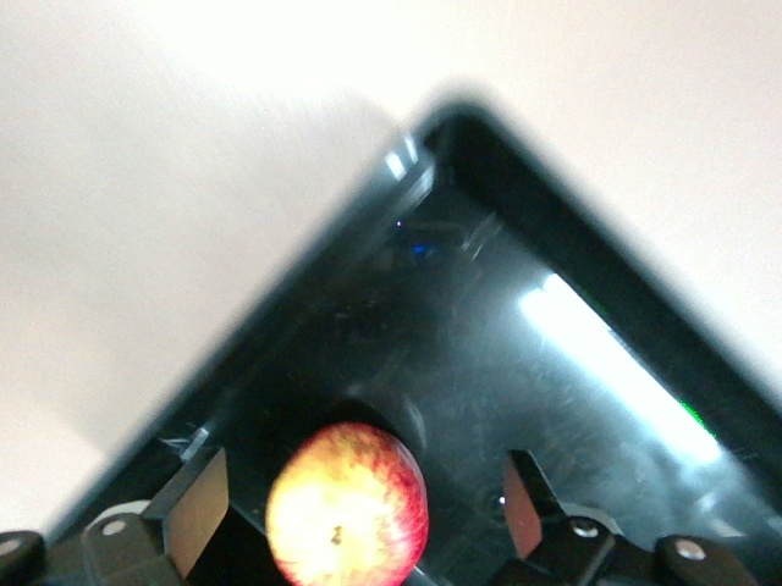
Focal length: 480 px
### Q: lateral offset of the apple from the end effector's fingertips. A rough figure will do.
Left: 9 millimetres.

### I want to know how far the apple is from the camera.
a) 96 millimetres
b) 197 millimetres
b) 197 millimetres

